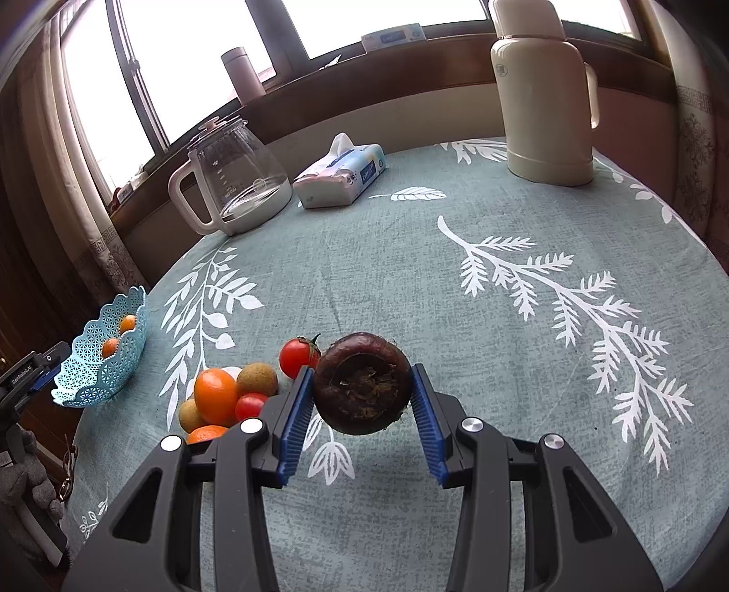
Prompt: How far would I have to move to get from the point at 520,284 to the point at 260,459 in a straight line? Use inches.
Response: 7 inches

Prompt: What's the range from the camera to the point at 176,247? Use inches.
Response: 31 inches

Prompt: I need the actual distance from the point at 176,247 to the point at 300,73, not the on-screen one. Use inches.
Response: 27 inches

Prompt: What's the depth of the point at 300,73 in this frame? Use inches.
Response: 21 inches

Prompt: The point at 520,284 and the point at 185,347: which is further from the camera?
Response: the point at 185,347

